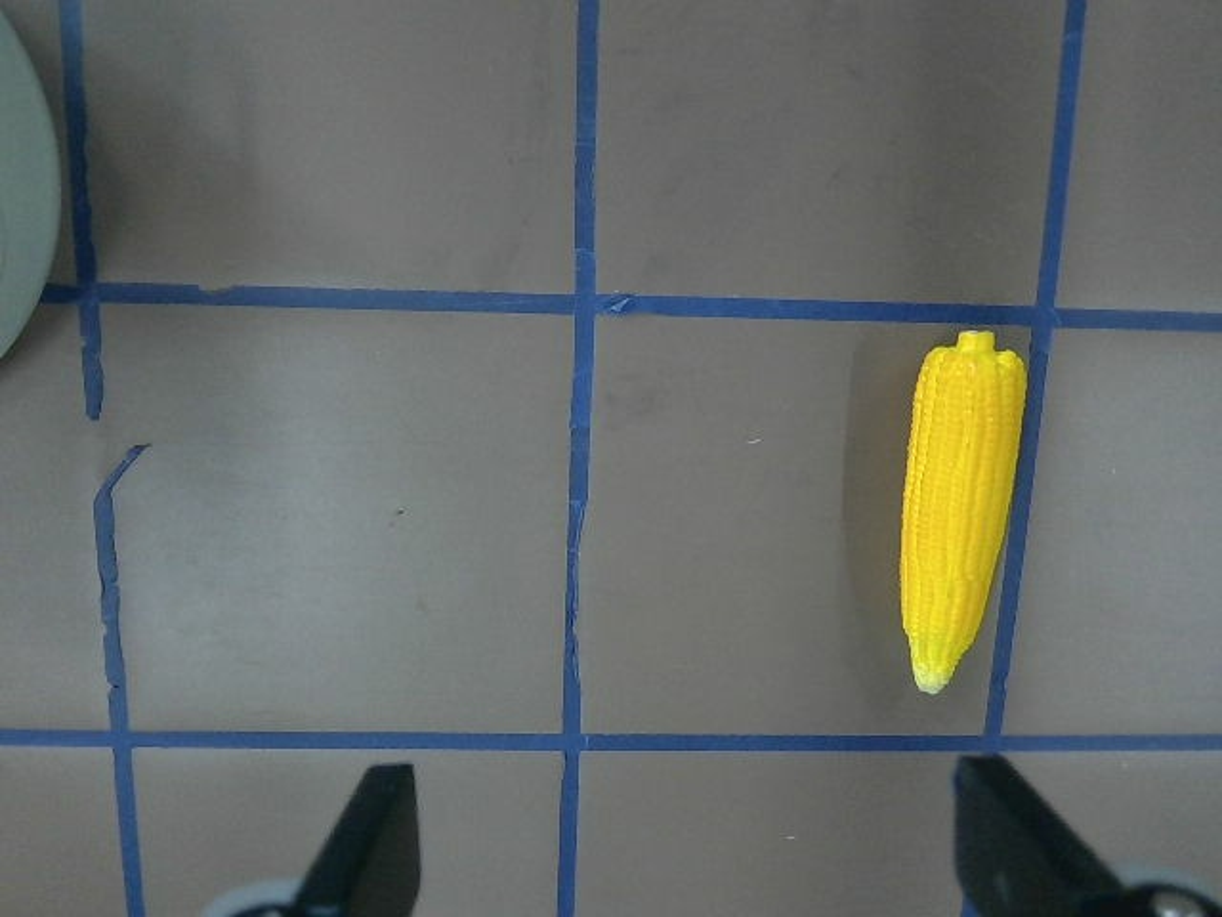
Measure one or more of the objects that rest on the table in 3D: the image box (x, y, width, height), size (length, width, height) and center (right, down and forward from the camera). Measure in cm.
1. yellow toy corn: [901, 331, 124, 362]; [18.4, 4.6, 5.0]; [16.8, 2.8, 45.0] cm

